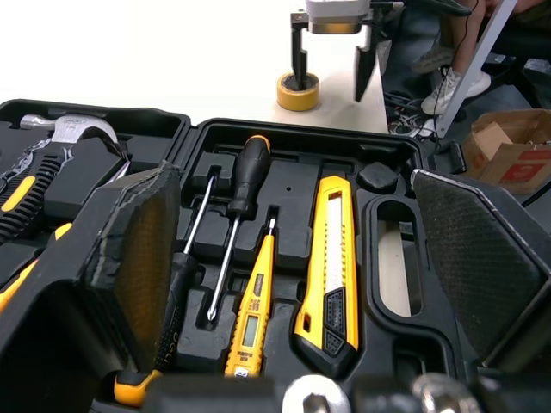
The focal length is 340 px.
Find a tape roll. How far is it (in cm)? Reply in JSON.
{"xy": [291, 99], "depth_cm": 37.0}
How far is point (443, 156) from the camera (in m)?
0.252
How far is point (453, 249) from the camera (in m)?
0.079
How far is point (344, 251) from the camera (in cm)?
22.2
